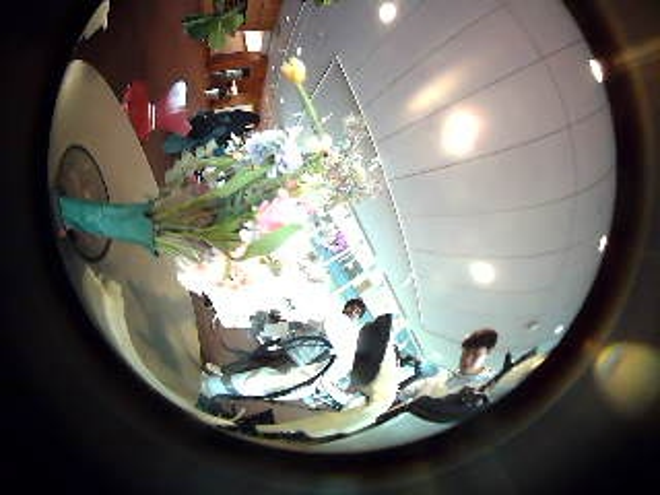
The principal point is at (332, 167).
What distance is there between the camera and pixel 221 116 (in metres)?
1.972
